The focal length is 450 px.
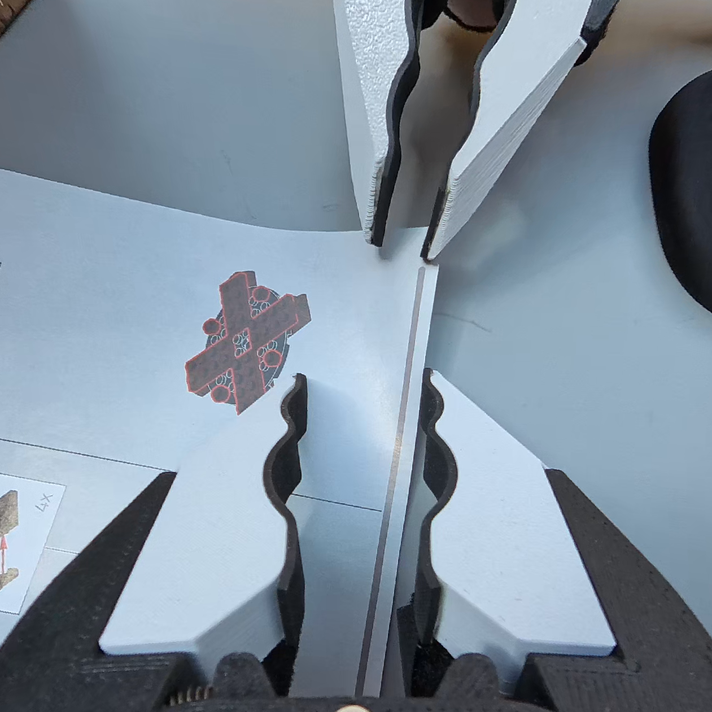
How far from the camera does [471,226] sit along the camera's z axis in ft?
0.623

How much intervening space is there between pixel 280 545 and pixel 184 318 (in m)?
0.112

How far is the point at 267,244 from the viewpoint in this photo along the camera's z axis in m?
0.180

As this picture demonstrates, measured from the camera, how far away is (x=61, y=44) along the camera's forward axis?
211 mm

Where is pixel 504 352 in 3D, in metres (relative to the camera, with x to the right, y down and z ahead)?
(0.055, 0.001, 0.169)

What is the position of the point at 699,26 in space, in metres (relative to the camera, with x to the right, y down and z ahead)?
(0.170, -0.158, 0.246)

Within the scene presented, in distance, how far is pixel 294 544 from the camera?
74 mm

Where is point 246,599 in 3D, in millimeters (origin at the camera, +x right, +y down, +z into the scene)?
(-17, 37, 64)

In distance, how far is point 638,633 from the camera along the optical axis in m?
0.057

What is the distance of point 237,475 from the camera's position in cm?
9.1

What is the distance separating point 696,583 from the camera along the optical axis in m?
0.138

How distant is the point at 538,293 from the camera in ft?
0.589

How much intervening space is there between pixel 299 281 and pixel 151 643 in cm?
13.3

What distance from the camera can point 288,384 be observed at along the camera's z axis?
0.411ft
